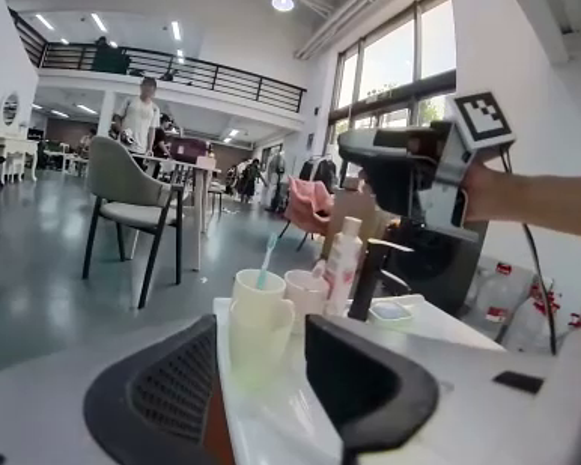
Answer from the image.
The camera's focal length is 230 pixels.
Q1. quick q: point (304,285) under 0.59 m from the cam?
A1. yes

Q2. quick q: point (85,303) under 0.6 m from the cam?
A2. no

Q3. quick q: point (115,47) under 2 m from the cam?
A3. no

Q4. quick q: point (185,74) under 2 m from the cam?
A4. no

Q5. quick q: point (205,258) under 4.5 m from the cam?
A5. yes

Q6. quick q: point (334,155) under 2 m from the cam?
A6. no

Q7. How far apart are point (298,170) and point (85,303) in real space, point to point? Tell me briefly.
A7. My estimate is 5.79 m.

